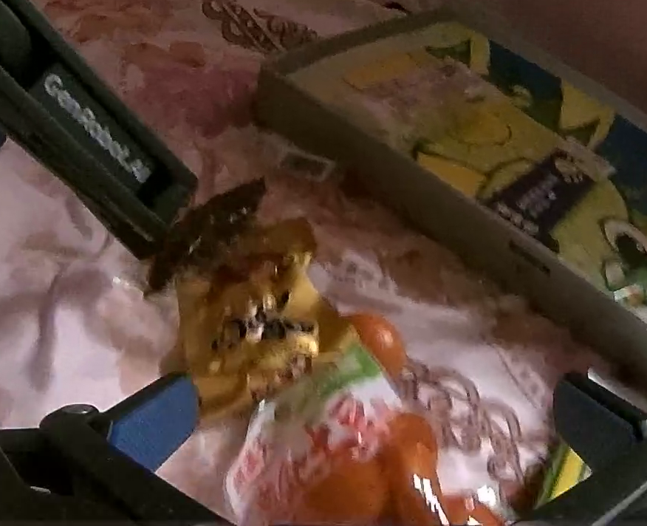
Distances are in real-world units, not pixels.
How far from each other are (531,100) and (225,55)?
25.5 cm

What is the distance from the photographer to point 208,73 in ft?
1.135

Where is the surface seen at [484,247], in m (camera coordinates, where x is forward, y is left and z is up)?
(0.268, -0.080, 0.008)

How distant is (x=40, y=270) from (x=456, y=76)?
0.288 meters

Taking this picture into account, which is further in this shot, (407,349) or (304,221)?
(304,221)

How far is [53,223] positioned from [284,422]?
0.140 m

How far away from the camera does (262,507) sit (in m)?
0.168

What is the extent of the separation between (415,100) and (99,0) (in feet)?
0.886

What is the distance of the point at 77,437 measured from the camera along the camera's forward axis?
81mm

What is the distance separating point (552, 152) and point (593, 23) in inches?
12.15

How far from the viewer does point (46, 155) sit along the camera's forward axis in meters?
0.115

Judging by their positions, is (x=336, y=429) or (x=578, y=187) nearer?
(x=336, y=429)

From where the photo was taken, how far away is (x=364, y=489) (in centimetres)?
16.2

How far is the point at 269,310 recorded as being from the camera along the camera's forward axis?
8.12 inches

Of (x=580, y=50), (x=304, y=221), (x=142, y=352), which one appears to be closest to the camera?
(x=142, y=352)

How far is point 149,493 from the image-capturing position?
0.221ft

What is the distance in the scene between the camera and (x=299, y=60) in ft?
1.102

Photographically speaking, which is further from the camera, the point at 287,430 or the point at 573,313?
the point at 573,313

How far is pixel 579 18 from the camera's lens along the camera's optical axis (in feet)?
1.844

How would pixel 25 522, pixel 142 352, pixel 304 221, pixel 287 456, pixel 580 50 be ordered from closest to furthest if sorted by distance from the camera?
pixel 25 522 < pixel 287 456 < pixel 142 352 < pixel 304 221 < pixel 580 50

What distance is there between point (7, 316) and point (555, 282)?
24.2 cm

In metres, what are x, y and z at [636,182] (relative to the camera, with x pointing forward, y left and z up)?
(0.384, -0.246, 0.063)

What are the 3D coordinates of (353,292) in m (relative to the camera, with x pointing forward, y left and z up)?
(0.251, -0.014, -0.013)
